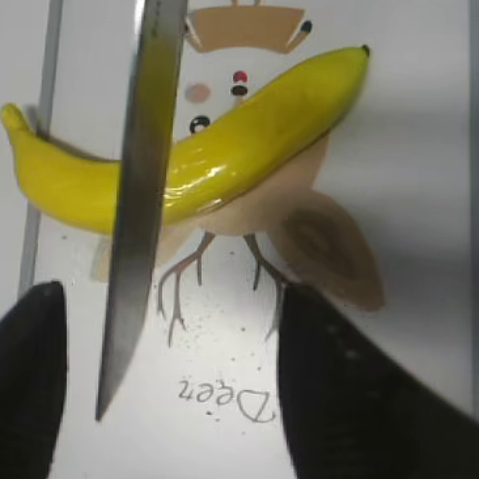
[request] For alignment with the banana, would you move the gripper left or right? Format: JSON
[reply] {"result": "right"}
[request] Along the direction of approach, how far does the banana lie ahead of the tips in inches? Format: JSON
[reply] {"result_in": 6.3}
